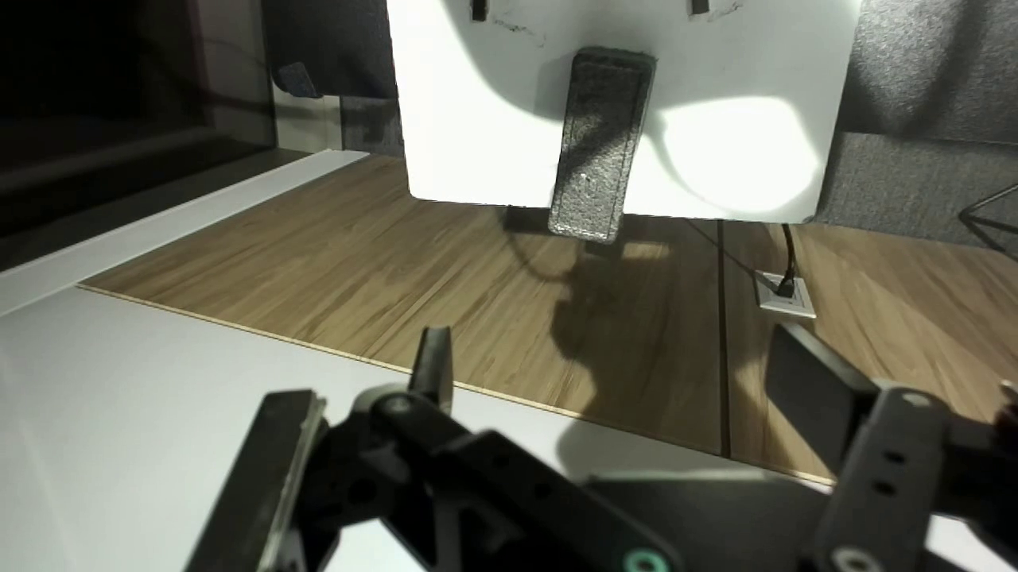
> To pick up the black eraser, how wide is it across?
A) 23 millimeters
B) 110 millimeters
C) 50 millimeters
C
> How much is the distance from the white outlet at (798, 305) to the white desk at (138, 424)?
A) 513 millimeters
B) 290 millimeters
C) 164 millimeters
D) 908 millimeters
D
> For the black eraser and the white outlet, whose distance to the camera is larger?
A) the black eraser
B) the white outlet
B
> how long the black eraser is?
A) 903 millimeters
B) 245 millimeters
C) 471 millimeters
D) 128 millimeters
D
